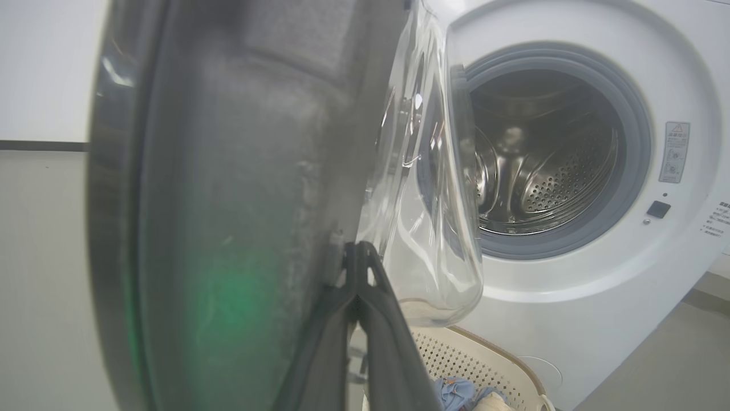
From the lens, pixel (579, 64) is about 0.35 m away.
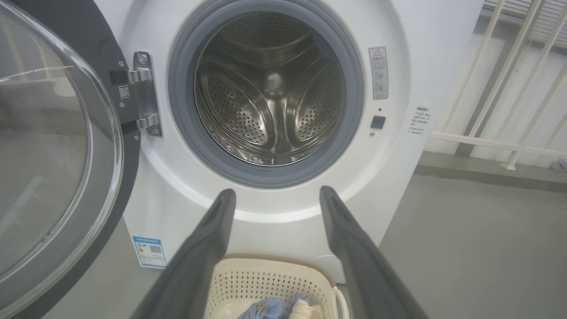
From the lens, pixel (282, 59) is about 0.60 m away.
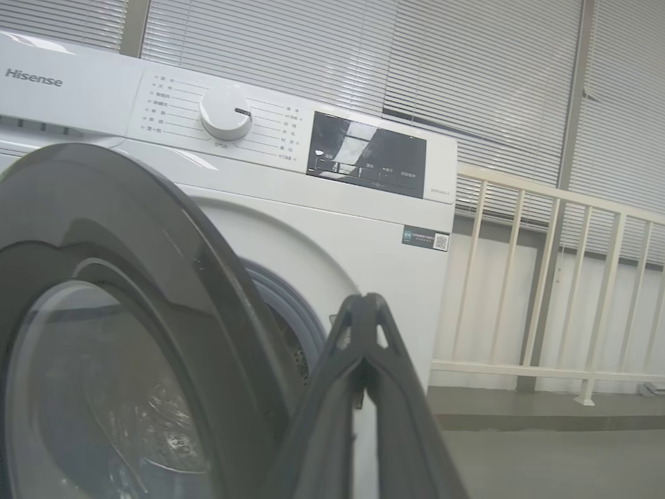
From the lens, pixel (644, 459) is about 1.04 m away.
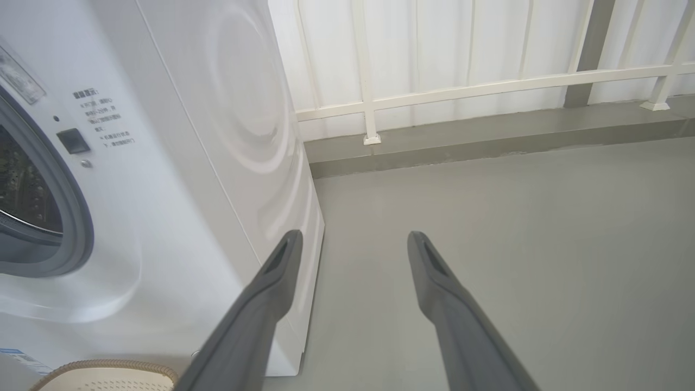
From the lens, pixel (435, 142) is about 1.01 m away.
